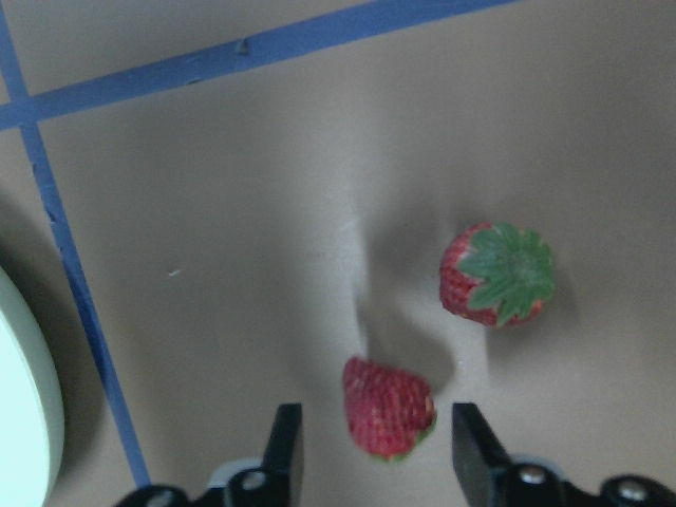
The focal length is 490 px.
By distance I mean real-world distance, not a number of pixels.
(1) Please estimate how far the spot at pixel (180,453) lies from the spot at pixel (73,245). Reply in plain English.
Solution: Looks like 10.4 centimeters.
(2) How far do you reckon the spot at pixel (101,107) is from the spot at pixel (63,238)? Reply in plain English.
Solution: About 6.0 centimeters apart.
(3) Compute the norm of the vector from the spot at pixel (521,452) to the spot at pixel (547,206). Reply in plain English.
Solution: The distance is about 9.1 centimeters.
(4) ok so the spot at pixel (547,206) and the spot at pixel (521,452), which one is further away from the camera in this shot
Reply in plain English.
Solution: The spot at pixel (521,452) is farther.
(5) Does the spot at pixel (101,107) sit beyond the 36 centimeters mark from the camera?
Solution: no
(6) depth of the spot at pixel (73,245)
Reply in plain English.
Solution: Close to 20.6 centimeters.
